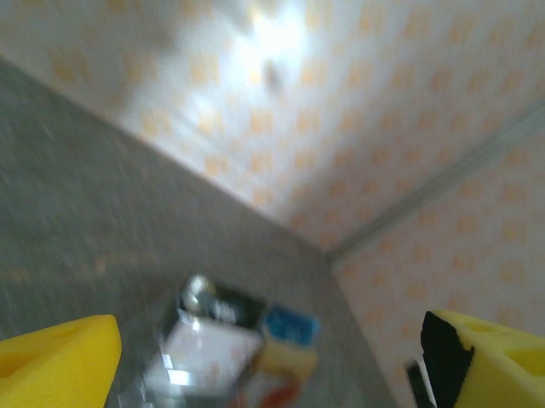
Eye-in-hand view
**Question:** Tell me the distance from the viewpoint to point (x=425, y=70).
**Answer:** 646mm

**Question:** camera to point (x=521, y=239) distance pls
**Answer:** 719mm

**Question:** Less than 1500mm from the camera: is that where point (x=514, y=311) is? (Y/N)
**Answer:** Y

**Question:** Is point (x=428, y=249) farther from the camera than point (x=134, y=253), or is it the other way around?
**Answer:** point (x=428, y=249)

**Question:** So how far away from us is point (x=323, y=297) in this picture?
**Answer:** 753mm

